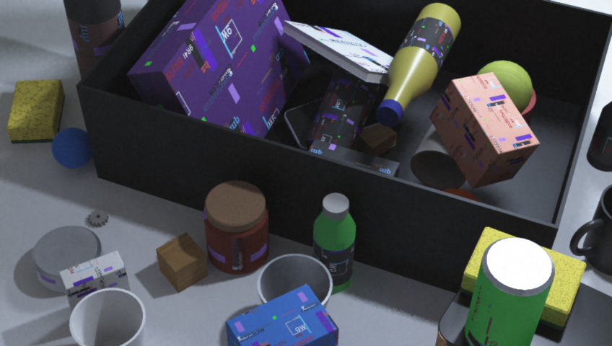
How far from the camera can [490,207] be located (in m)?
1.000

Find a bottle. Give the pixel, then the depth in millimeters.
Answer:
(335,240), 1052 millimeters

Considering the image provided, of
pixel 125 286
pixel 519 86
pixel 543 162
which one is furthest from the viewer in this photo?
pixel 543 162

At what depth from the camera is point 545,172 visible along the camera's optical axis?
1.263 metres

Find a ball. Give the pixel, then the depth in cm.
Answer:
(71, 148), 122.4 cm

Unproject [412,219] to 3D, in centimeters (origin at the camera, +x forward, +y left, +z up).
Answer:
(106.2, -12.4, -5.4)

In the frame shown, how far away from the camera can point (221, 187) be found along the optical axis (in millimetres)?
1110

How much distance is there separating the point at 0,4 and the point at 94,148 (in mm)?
453

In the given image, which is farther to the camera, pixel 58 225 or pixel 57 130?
pixel 57 130

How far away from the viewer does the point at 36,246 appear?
1129 millimetres

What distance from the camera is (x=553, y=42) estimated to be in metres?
1.295

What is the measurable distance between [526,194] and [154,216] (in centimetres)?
50.2

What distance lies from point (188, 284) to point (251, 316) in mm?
227

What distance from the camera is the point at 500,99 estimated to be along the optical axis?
3.586ft

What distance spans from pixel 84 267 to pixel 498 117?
0.510 meters

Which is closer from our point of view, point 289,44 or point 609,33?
point 609,33

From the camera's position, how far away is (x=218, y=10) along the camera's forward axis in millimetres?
1187

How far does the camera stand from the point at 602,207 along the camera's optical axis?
110.2 centimetres

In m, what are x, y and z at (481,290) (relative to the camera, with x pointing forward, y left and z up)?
(0.839, -0.162, -0.108)
